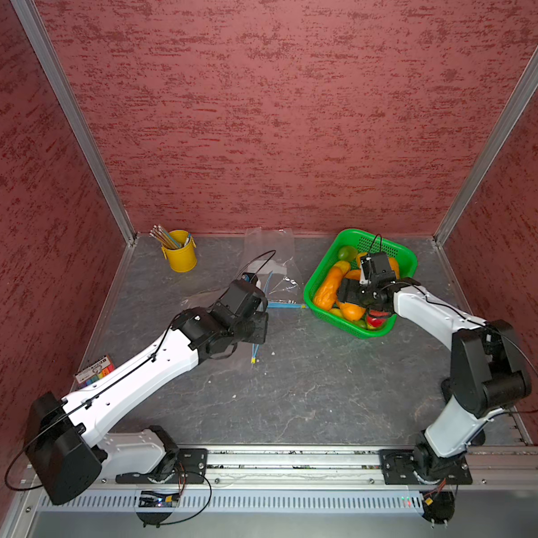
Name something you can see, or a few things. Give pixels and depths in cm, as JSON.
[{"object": "sticks in yellow cup", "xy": [157, 231], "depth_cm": 99.8}]
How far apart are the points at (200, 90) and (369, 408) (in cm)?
94.1
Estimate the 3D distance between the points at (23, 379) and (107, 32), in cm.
81.9
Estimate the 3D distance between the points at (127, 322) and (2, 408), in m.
0.367
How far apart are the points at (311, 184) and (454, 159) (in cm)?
44.9
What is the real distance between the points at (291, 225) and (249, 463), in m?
0.782
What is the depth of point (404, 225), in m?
1.220
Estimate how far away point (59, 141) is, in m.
0.855
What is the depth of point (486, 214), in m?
1.019
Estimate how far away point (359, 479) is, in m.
0.745
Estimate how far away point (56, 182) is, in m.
0.846
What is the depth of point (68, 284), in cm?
90.0
